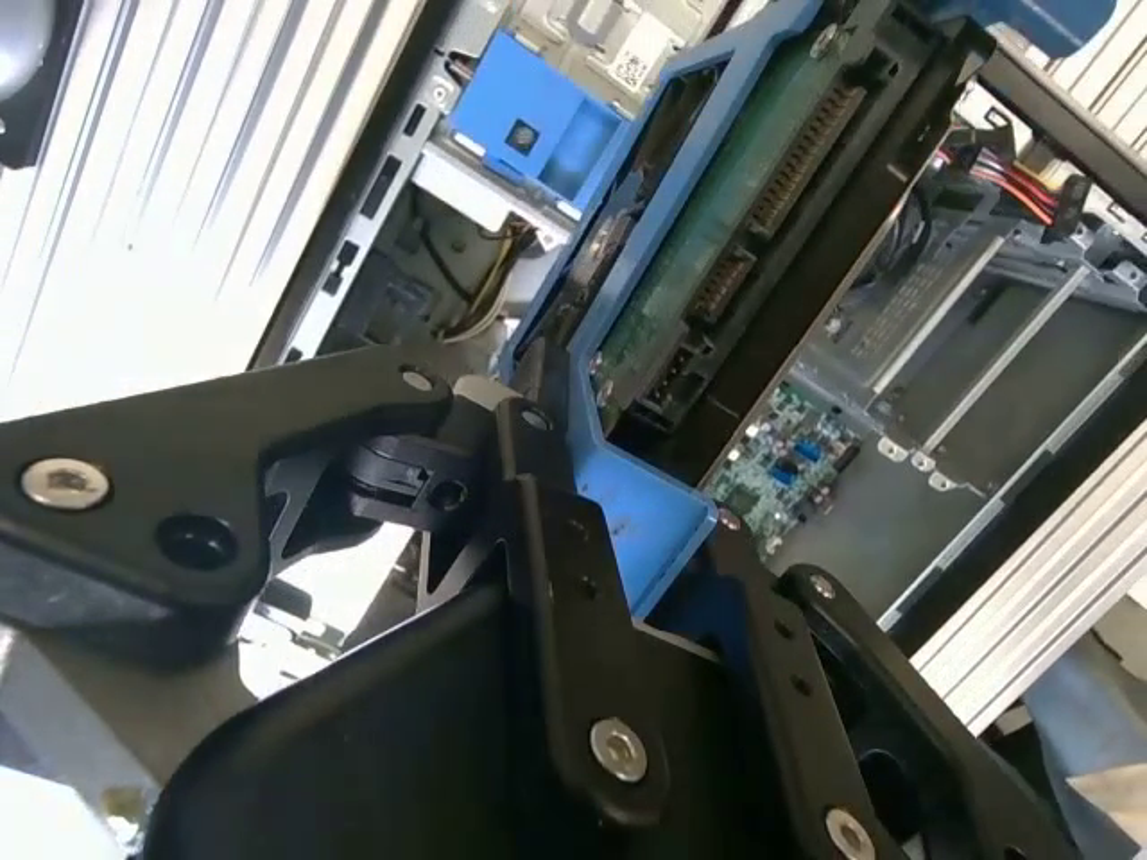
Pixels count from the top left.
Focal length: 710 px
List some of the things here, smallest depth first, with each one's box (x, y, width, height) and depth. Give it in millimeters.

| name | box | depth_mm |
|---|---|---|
| blue plastic bracket | [500, 0, 321, 616] | 122 |
| green circuit board | [595, 34, 269, 394] | 126 |
| blue plastic bracket | [448, 30, 181, 181] | 276 |
| green circuit board | [706, 383, 154, 178] | 501 |

